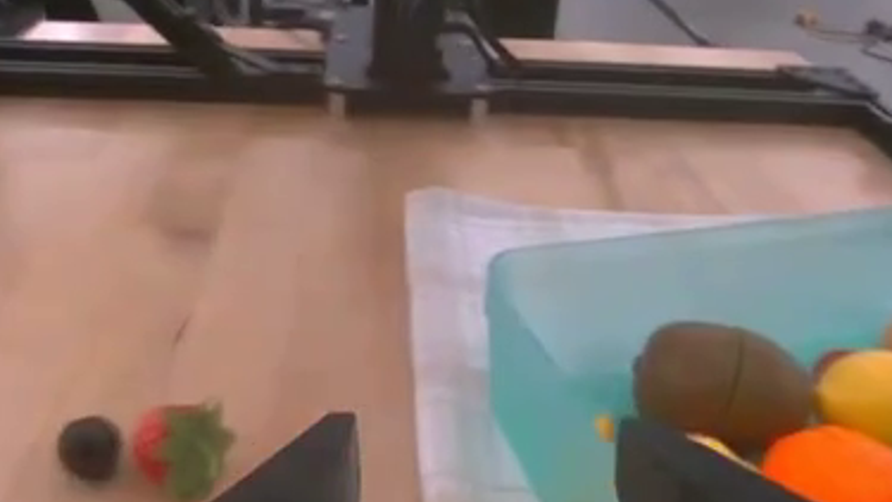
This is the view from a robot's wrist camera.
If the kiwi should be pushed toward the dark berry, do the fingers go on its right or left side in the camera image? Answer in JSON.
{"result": "right"}
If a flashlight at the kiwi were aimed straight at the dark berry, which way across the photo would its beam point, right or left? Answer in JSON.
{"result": "left"}
